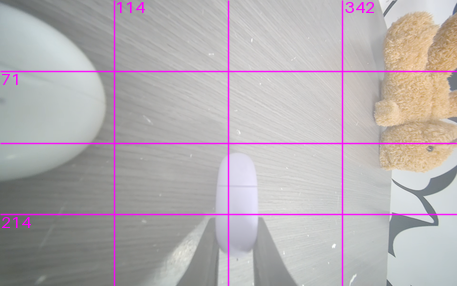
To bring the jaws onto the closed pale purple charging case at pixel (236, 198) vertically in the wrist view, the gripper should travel 0.034 metres up.
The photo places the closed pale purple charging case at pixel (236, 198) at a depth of 0.070 metres.
